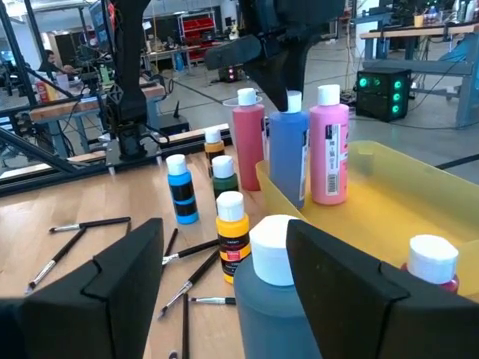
The estimated depth of the blue bottle at pixel [287, 123] from the camera is 41cm.
For alignment with the blue bottle at pixel [287, 123], the direction of travel is right.
Compared with the fingertips, the yellow tray at pixel [410, 200] sits off to the side by 27cm to the right.
The green bottle at pixel [225, 178] is located 31cm from the end effector's fingertips.
